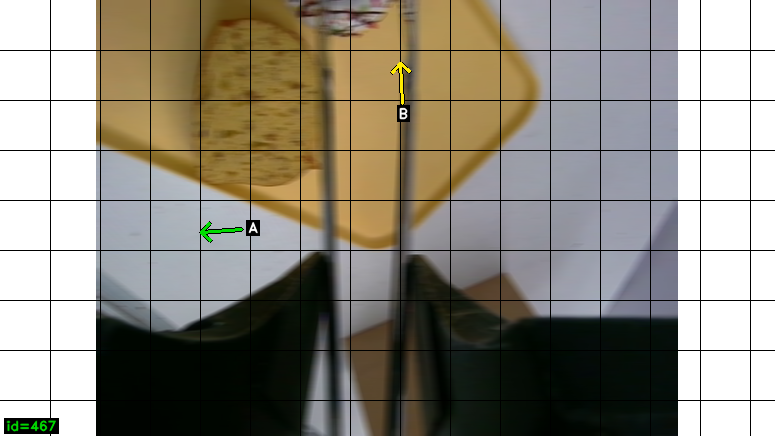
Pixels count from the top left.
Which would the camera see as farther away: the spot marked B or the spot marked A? spot marked A
